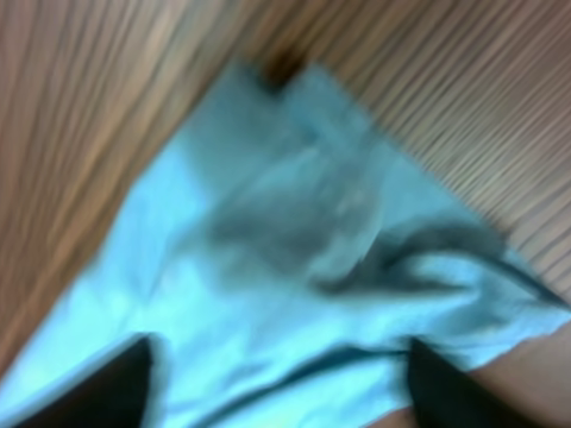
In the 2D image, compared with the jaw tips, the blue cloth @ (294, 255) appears higher.
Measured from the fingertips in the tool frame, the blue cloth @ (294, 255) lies 0.7 centimeters to the right, 2.3 centimeters down and 8.7 centimeters forward.
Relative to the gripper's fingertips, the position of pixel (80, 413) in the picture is lower.
